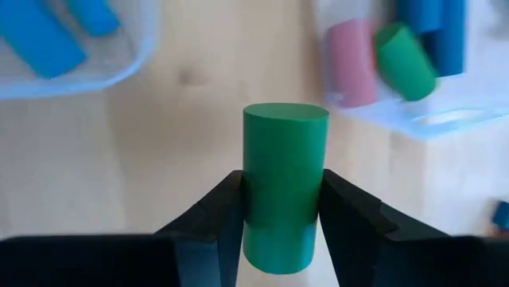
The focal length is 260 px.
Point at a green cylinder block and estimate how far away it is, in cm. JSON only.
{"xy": [285, 127], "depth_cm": 8.2}
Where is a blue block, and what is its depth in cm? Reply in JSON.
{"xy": [43, 43], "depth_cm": 13.9}
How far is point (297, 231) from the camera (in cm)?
9.4
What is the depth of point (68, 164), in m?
0.17
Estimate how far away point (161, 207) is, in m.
0.19
